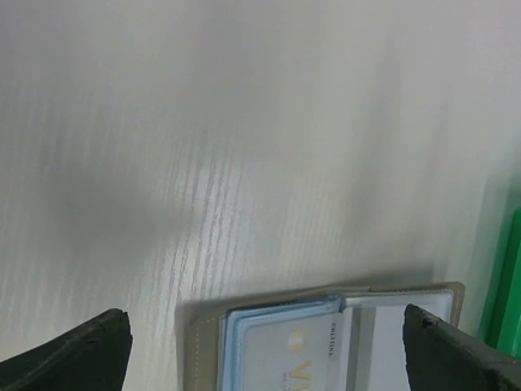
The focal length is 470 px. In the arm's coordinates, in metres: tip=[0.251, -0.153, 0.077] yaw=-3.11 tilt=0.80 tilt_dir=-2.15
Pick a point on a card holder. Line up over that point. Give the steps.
Card holder: at (203, 334)
Going straight down, the gripper lands at: (188, 272)
Gap right in the image ≈ 0.004 m
Gap up in the image ≈ -0.027 m
Image right, in the arm's axes = (cos(yaw), sin(yaw)) = (cos(-3.11), sin(-3.11)) = (-1.000, -0.032)
Image up, in the arm's axes = (-sin(yaw), cos(yaw)) = (0.032, -1.000)
Move = gap right * image right + gap up * image up = 0.004 * (-1.000, -0.032) + (-0.027) * (0.032, -1.000) = (-0.005, 0.027) m
Goal = tip + move = (0.251, -0.153) + (-0.005, 0.027) = (0.246, -0.126) m
Length of the move = sqrt((-0.005)^2 + 0.027^2) = 0.027 m
Already lined up (within 0.02 m)? 0.027 >= 0.02, so no
